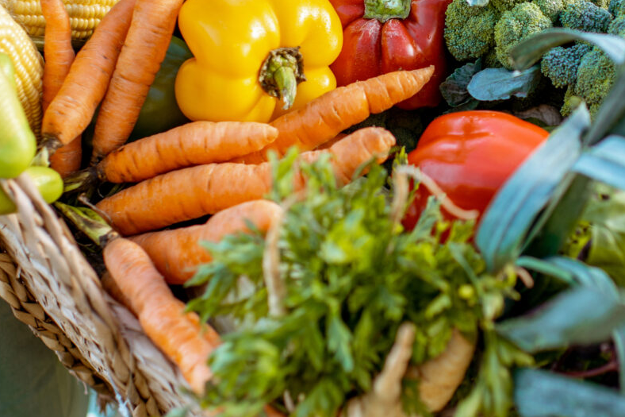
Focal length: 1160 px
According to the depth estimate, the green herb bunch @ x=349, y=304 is 529 millimetres from the camera.
